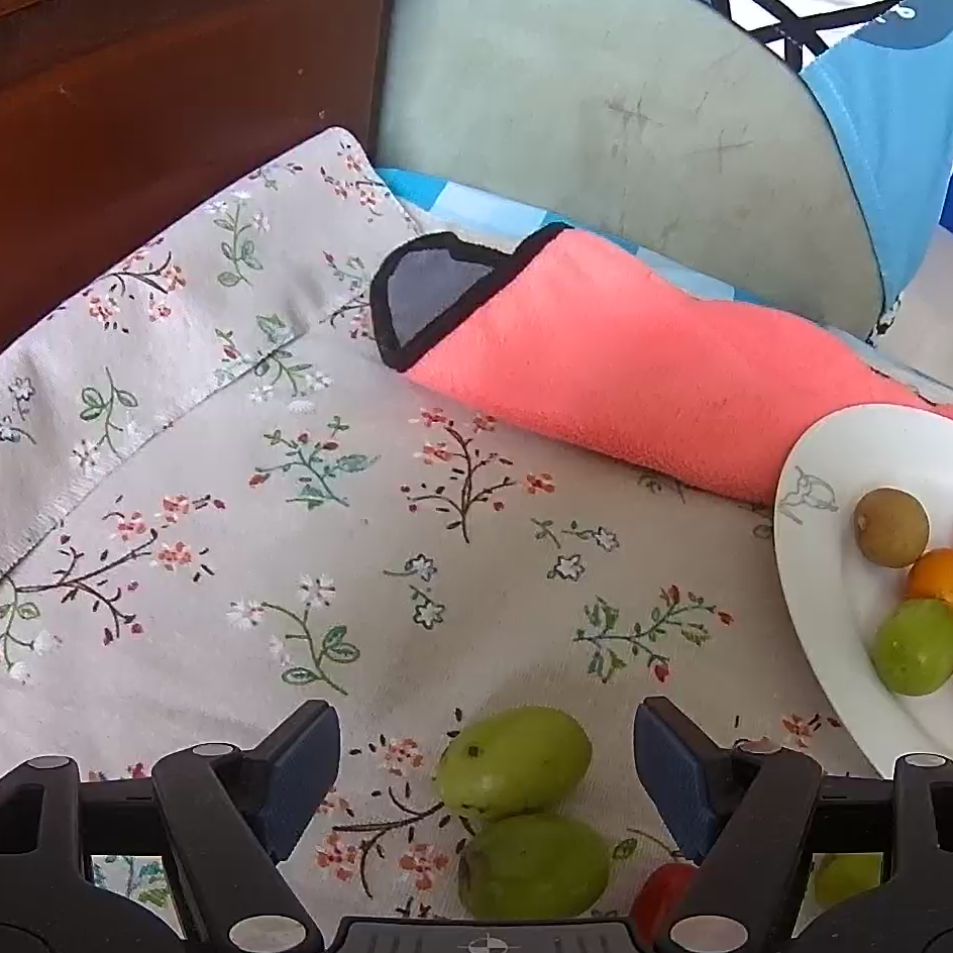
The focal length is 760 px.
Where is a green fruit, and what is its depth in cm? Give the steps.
Position in the image: (515, 762)
Edge pixels: (435, 780), (590, 744)
Apparent span = √((590 − 435)² + (780 − 744)²) = 159 px
True span ≈ 3.9 cm
Distance = focal length × true span / apparent span = 760 × 3.9 / 159 = 18.6 cm
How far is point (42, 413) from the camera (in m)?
0.22
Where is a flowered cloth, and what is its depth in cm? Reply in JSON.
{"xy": [184, 516], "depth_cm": 22.5}
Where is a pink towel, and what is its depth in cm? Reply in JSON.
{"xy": [565, 338], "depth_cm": 27.0}
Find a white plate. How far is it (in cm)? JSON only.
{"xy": [862, 448], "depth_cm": 27.8}
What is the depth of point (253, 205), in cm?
28.9
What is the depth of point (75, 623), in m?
0.20
